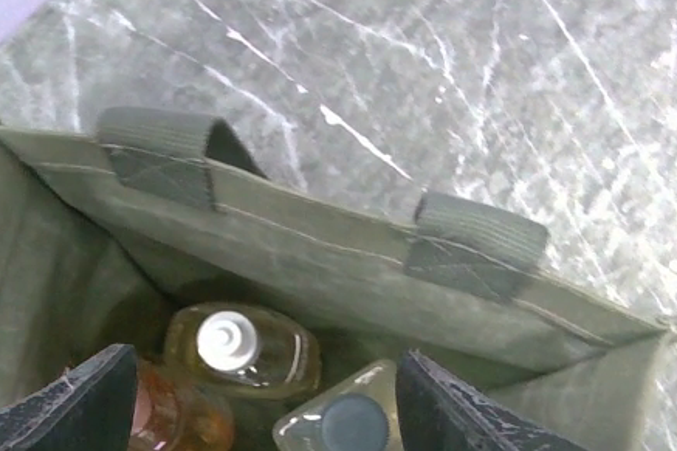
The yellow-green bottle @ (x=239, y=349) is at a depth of 30 cm.
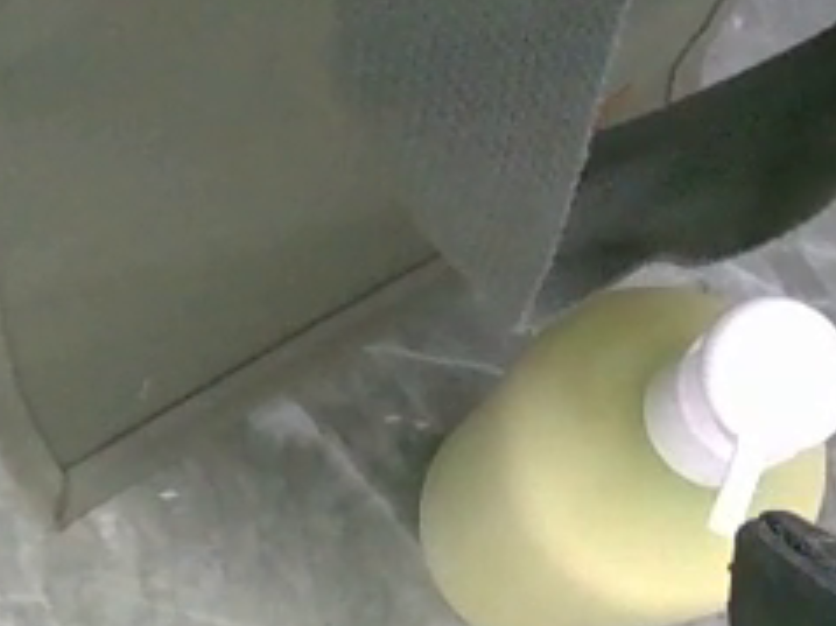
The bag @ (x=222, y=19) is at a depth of 19 cm.
